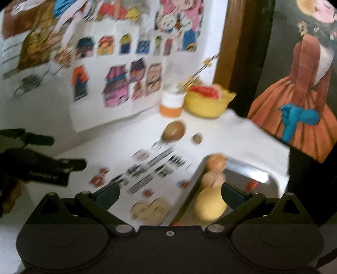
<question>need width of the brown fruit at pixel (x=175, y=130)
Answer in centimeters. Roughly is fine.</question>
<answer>about 7 centimeters</answer>
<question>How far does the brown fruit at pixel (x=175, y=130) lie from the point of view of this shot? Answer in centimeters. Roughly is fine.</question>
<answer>about 42 centimeters</answer>
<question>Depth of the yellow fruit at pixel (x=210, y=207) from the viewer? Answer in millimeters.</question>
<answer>about 235 millimeters</answer>
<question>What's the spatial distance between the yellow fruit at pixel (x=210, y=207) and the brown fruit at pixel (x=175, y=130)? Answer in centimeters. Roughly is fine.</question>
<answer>about 24 centimeters</answer>
